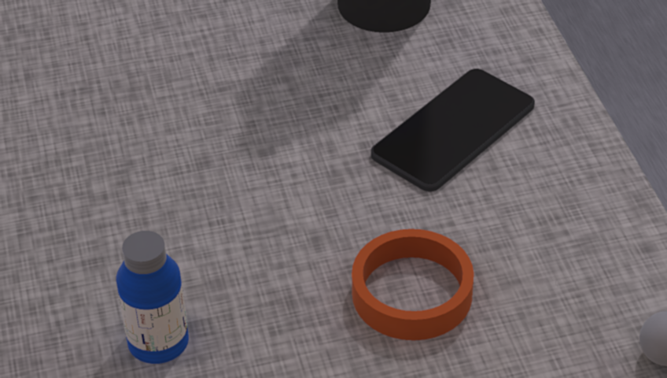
Determine the distance from the phone at (x=452, y=129) to the bottle at (x=151, y=299). Tell me briefly.
Answer: ~0.34 m
Depth-wise, the bottle at (x=151, y=299) or the phone at (x=452, y=129): which comes first? Tell me briefly.
Answer: The bottle is closest.
What's the depth of the point at (x=444, y=243) in this frame? Tell me briefly.
Answer: Somewhere near 1.17 m.
